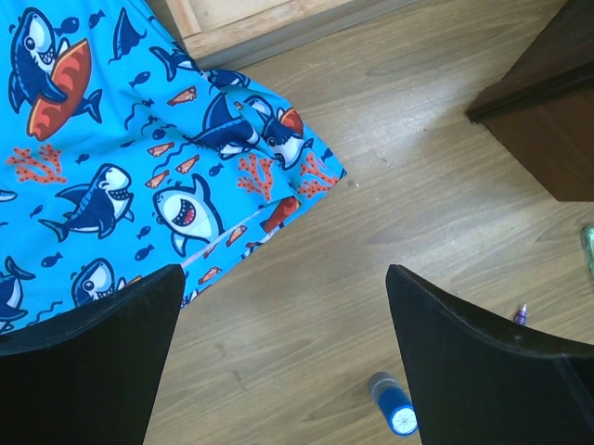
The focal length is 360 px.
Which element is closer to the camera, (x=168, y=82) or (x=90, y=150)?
(x=168, y=82)

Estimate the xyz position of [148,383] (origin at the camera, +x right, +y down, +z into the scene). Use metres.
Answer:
(-0.049, 0.051, 0.117)

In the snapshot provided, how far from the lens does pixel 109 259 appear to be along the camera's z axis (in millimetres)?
314

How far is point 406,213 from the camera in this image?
0.348 metres

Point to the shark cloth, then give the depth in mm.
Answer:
(110, 166), 315 mm

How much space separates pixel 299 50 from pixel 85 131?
0.194 m

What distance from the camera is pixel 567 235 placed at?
36.9 centimetres

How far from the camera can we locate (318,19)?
0.958 feet

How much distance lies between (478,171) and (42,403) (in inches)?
14.71

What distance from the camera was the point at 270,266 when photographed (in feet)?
1.105

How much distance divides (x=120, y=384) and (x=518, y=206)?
38.1 cm

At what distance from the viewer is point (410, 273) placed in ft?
0.430

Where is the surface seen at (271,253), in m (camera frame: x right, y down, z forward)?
(-0.026, 0.025, 0.336)

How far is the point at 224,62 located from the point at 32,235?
21.3 cm

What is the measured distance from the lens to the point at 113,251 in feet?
1.038

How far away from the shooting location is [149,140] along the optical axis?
0.311m

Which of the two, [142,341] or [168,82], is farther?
[168,82]

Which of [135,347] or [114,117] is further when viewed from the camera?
[114,117]
